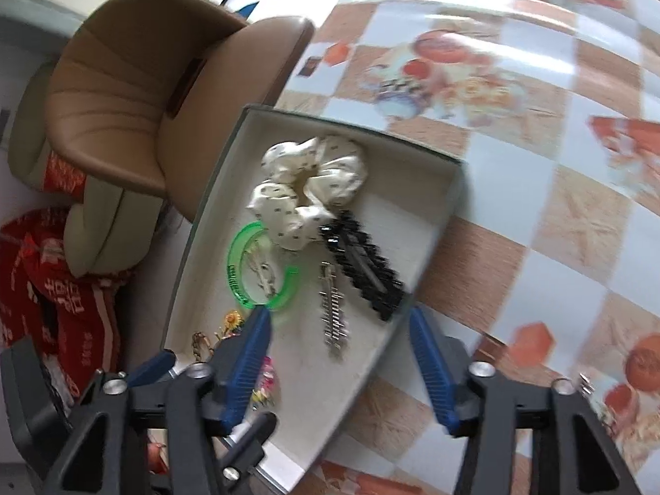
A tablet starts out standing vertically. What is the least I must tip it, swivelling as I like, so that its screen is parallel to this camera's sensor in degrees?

60°

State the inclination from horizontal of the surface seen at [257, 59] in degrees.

3°

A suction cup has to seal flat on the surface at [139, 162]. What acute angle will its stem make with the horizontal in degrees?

7°

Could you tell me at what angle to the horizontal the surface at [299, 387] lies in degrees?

2°

